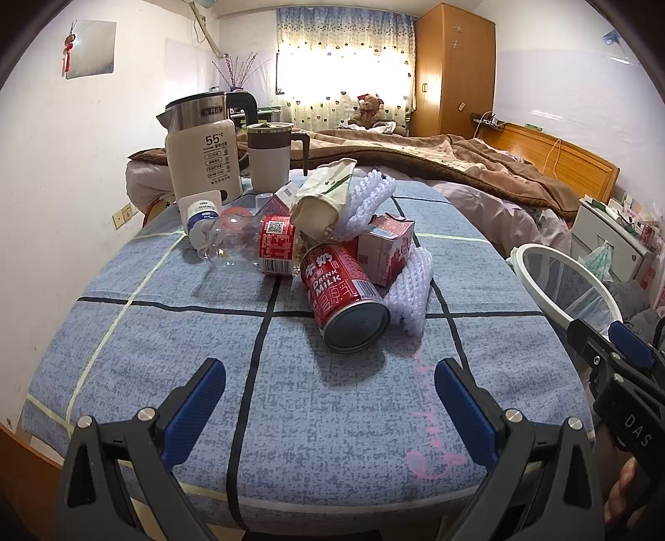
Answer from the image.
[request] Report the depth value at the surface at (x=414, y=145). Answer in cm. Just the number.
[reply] 166.2
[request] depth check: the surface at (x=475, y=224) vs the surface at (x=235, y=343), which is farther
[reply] surface at (x=475, y=224)
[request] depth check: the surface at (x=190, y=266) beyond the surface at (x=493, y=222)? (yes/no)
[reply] No
